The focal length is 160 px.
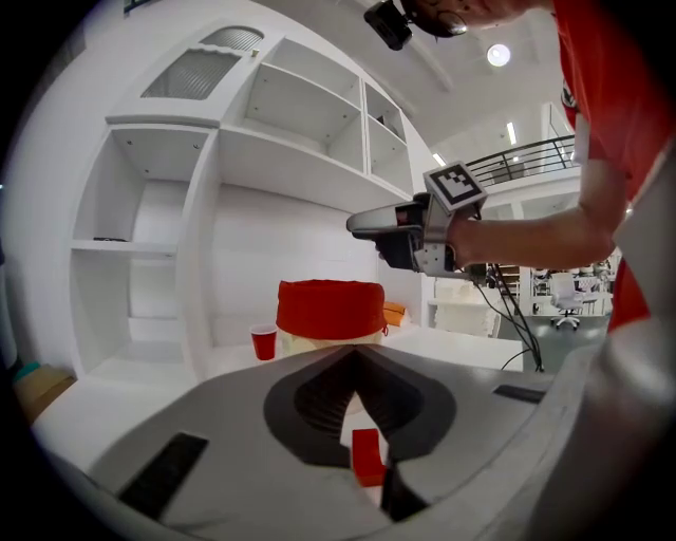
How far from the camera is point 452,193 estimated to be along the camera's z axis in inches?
7.15

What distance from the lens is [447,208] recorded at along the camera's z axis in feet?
0.601

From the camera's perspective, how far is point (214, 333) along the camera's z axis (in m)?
0.376

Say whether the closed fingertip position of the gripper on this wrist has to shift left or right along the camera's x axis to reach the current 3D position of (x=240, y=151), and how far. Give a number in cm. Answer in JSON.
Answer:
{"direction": "left", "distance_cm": 24.7}

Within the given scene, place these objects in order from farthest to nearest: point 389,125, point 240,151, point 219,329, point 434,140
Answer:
point 434,140 → point 389,125 → point 219,329 → point 240,151

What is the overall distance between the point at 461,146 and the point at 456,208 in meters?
3.684

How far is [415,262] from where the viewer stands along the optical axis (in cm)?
22.6

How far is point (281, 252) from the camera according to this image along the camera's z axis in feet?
1.695

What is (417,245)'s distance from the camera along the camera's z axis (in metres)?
0.220

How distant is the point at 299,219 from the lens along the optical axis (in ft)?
1.831

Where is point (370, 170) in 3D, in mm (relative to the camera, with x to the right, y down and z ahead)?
(83, -312, 451)

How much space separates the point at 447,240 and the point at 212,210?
54.7cm

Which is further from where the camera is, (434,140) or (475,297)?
(434,140)

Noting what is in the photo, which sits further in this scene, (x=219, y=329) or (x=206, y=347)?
(x=219, y=329)

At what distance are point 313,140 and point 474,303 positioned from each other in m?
1.337

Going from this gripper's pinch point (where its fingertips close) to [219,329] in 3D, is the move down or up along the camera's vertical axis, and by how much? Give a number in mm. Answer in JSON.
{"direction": "down", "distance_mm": 122}

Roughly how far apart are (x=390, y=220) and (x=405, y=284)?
0.504 m

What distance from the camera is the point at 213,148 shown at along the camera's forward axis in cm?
23.6

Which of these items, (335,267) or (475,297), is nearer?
(335,267)

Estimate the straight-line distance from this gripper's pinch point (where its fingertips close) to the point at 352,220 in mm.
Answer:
175

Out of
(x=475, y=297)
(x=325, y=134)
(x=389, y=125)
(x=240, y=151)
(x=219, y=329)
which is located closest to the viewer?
(x=240, y=151)

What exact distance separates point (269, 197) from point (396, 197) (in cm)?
45.7

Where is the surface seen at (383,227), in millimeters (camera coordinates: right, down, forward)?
(57, -60, 219)

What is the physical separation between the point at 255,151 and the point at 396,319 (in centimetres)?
67.6

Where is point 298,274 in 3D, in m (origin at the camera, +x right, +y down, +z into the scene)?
(-0.160, 0.016, 0.550)

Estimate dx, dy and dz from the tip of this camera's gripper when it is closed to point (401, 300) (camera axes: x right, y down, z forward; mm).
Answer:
(248, 82, 561)

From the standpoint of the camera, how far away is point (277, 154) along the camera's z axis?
31.6 cm
